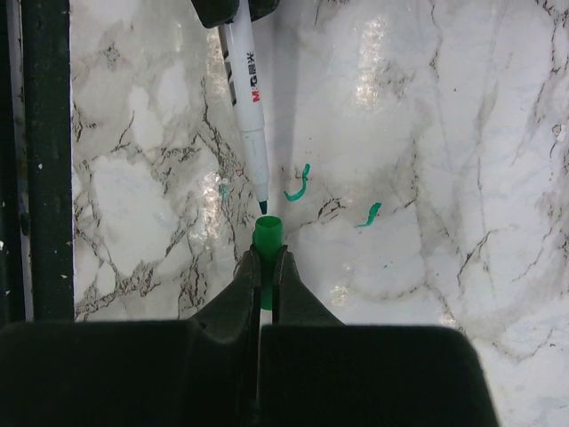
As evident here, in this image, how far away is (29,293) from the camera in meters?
0.188

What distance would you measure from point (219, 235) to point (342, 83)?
8.8 centimetres

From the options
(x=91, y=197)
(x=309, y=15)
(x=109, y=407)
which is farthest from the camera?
(x=91, y=197)

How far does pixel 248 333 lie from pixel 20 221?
0.169m

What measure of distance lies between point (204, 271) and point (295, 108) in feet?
0.289

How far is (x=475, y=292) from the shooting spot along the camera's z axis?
16.5cm

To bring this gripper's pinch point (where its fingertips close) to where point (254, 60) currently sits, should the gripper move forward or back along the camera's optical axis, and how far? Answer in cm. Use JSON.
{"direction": "back", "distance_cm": 4.0}

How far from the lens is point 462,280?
0.164 metres

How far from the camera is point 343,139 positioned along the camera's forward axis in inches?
6.02

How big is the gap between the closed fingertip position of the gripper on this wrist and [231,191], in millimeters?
38

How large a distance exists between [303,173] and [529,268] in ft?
0.374

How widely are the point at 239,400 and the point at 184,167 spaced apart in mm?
119

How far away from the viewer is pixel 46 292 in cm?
18.7

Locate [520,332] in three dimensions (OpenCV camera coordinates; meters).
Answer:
(0.114, 0.057, 0.168)

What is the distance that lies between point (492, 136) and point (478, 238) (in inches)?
1.81

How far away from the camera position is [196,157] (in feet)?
0.519

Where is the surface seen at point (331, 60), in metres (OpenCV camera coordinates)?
(0.019, -0.065, 0.146)

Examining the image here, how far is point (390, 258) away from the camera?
163mm

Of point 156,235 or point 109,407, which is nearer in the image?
point 109,407

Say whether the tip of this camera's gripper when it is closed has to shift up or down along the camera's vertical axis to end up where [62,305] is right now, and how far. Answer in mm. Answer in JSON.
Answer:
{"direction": "down", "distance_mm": 29}

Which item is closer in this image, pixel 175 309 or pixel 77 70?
pixel 77 70

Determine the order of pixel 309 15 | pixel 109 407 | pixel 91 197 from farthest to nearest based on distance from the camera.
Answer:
pixel 91 197 → pixel 309 15 → pixel 109 407

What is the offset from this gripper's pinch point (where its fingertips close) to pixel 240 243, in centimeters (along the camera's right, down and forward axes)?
(-1.6, -0.6, 1.7)

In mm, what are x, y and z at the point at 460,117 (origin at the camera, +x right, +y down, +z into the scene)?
(75, -42, 148)

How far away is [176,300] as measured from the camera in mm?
174

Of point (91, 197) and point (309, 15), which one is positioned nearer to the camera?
point (309, 15)

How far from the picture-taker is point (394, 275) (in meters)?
0.165
